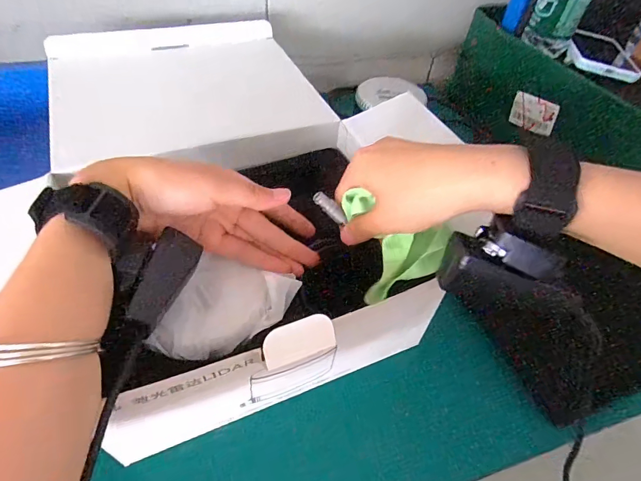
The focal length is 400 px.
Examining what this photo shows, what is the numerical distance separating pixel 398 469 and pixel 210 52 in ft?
1.74

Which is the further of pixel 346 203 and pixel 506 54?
pixel 506 54

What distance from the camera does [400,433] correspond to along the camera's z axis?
42.9 centimetres

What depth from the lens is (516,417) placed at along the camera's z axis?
0.37m

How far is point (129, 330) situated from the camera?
0.776ft

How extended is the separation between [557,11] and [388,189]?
44.9cm

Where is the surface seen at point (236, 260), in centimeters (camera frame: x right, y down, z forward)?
(-6.5, 1.5, 30.5)

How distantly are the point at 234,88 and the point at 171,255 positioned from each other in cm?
25.5

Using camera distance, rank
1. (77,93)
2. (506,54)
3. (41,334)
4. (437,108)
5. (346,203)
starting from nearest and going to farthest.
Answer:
(41,334)
(346,203)
(77,93)
(506,54)
(437,108)

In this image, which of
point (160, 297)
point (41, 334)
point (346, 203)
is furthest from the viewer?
point (346, 203)

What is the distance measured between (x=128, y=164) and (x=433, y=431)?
1.247 feet

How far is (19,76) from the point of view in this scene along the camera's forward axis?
0.55 meters

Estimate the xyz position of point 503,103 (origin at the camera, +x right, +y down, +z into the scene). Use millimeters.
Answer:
(276, -205, 596)

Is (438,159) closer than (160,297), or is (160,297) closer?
(438,159)

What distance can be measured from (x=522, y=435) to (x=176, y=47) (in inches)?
22.30

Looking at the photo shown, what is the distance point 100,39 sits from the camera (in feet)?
1.54

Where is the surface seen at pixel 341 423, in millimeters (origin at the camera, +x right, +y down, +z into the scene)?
(24, 213, 461)

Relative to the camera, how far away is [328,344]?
9.73 inches

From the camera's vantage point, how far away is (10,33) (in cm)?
49.9

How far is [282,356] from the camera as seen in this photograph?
0.770 ft

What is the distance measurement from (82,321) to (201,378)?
0.07 metres

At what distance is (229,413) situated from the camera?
0.32 m

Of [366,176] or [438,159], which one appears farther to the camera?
[366,176]
